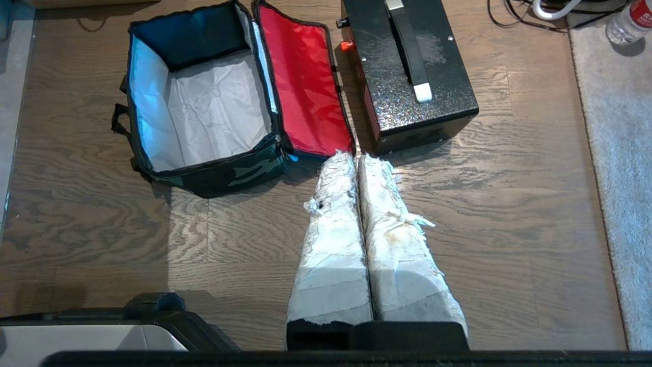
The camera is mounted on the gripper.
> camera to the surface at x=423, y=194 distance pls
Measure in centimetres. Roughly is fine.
I'd say 62 centimetres.
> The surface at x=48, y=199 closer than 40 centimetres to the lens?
nope
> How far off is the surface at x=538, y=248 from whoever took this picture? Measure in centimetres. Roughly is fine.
It's roughly 59 centimetres from the lens.
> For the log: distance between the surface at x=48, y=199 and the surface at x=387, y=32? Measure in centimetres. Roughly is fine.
Looks like 73 centimetres.
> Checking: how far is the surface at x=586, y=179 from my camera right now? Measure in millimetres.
The depth is 610 millimetres.
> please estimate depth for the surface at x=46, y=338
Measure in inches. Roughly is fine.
The depth is 14 inches.
